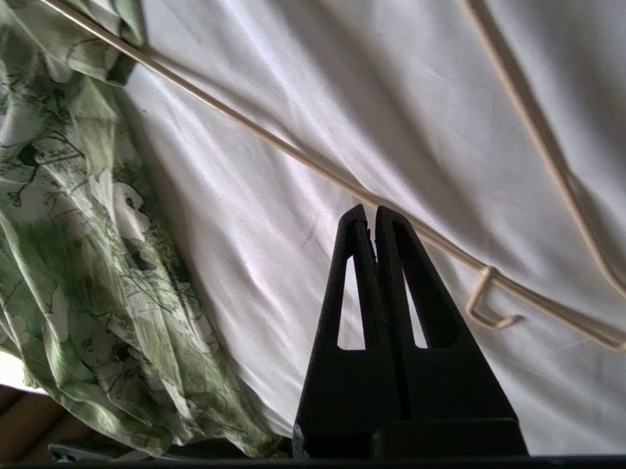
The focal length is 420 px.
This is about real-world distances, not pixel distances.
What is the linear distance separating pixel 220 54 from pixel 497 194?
0.131m

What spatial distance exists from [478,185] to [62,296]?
1.065ft

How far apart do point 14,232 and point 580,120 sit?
1.133 feet

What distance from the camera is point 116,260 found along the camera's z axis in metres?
0.302

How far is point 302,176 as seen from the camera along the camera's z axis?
0.202m

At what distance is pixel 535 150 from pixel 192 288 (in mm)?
224

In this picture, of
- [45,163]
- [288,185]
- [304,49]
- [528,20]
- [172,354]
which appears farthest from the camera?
[172,354]

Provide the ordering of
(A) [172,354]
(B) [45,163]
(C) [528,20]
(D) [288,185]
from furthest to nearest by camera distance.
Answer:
(A) [172,354] → (B) [45,163] → (D) [288,185] → (C) [528,20]

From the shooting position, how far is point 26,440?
1.289 m

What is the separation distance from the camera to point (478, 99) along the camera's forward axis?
0.147 m

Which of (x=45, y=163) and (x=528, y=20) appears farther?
(x=45, y=163)

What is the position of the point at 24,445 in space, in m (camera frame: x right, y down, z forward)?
(-0.849, 0.623, 1.281)

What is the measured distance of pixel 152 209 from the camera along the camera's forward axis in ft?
0.839

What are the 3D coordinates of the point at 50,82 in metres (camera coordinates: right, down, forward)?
(-0.134, -0.078, 0.223)

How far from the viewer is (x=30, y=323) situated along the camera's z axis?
0.377 meters

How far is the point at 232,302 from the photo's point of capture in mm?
284

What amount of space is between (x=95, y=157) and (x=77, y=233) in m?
0.099

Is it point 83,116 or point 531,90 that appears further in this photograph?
point 83,116

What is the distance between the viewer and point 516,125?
0.147 metres

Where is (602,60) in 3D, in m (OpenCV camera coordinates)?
(0.092, -0.055, 0.125)

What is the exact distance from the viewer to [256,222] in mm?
236

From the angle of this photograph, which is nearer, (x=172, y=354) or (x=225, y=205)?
(x=225, y=205)

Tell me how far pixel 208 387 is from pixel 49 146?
0.223 meters
